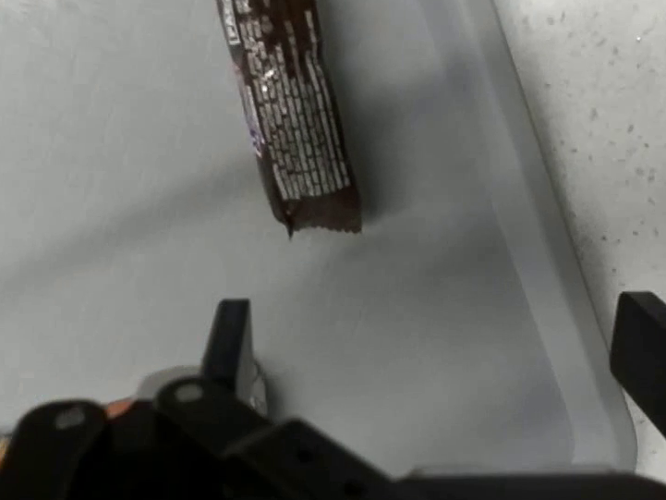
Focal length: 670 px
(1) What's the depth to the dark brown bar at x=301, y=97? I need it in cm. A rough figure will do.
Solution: Roughly 22 cm.
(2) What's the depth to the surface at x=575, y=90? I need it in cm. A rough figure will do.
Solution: Roughly 26 cm.
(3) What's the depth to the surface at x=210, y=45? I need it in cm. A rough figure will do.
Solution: Roughly 24 cm.
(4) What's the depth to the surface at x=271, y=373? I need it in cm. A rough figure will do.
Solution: Roughly 28 cm.
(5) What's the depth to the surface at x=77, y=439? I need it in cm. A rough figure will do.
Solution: Roughly 10 cm.
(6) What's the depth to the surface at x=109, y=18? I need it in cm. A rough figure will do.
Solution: Roughly 23 cm.
